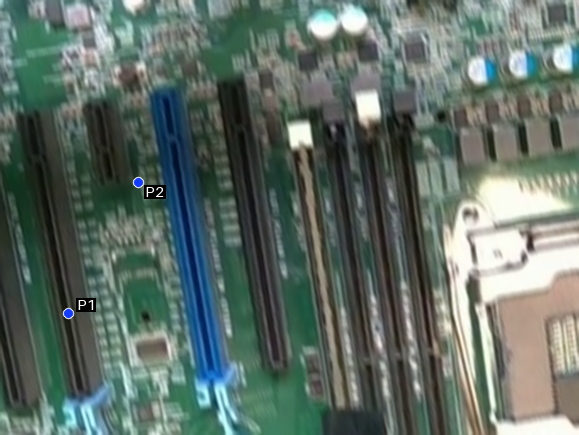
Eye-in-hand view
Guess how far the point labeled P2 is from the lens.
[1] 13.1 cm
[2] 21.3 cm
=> [2]
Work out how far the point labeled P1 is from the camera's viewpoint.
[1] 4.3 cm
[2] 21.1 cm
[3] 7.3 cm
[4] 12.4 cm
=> [2]
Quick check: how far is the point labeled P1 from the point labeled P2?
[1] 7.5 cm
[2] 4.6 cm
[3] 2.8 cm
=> [2]
